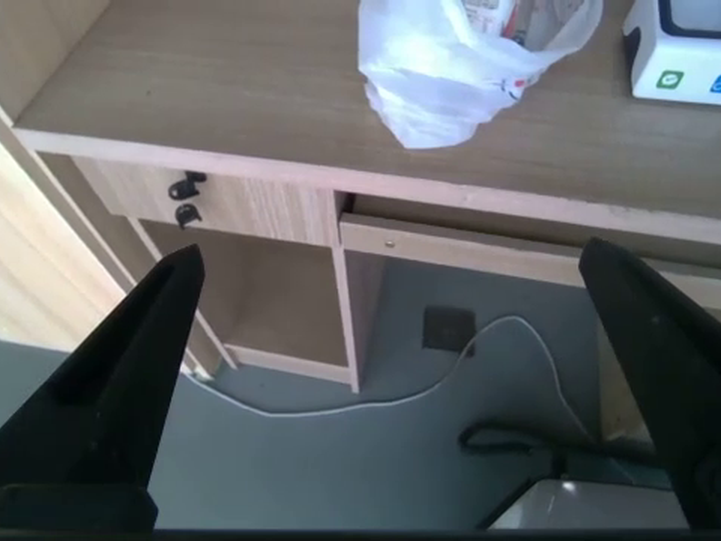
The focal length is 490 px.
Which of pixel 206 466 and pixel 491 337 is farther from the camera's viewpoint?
pixel 491 337

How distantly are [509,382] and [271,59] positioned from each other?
0.843 metres

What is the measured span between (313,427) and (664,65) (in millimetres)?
871

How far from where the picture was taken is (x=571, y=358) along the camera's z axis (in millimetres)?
1104

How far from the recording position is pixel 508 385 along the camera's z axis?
1.077 meters

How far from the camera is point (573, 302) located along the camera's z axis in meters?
1.174

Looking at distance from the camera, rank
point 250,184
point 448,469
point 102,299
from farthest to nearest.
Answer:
1. point 448,469
2. point 102,299
3. point 250,184

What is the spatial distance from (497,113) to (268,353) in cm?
69.6

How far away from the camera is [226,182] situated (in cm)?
51.2

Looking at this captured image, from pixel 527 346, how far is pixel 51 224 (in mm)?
959

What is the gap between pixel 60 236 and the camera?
0.624m

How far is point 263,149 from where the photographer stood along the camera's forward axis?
45.8 cm

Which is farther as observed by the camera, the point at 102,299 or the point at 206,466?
the point at 206,466

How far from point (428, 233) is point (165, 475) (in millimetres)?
811

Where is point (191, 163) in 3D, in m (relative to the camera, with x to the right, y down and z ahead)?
(-0.165, -0.105, 0.472)

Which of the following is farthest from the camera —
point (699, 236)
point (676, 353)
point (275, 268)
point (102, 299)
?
point (275, 268)

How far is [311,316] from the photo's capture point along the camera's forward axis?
3.396 ft

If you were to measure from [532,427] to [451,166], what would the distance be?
775 mm

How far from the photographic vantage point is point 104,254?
66.5 cm

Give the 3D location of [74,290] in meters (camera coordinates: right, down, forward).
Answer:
(-0.456, 0.033, 0.758)

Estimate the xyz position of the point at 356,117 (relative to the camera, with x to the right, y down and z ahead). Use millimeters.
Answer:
(-4, -149, 479)

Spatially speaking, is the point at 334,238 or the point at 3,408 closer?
the point at 334,238

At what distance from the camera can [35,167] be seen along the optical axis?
0.529m
